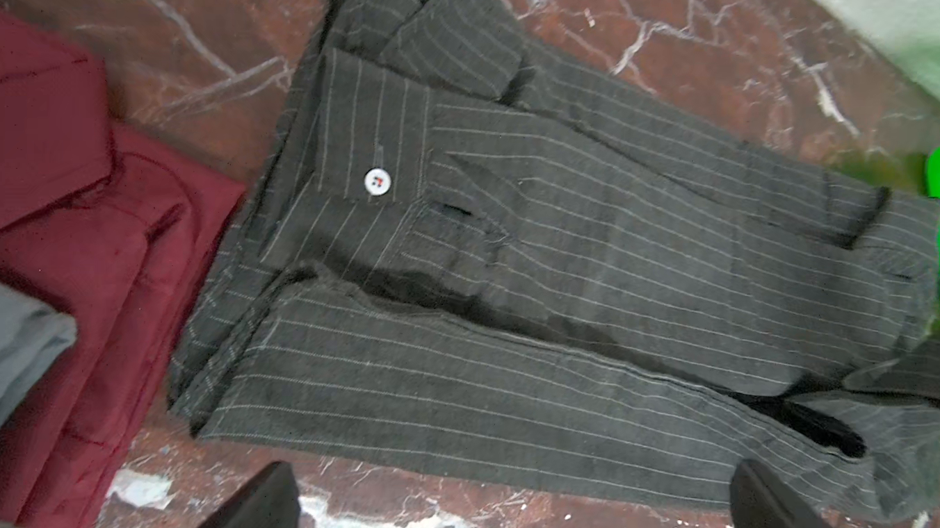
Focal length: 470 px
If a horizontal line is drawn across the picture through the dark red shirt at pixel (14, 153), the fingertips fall below it.
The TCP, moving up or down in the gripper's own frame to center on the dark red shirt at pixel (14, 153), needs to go 1.2 inches up.
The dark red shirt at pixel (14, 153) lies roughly 8.4 inches from the fingertips.
